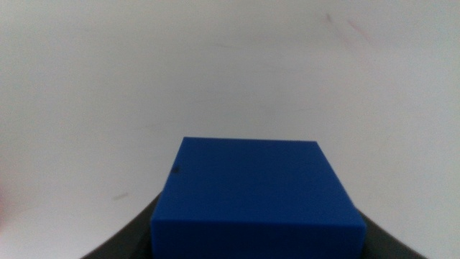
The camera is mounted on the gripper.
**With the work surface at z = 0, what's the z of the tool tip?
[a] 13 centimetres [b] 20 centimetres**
a

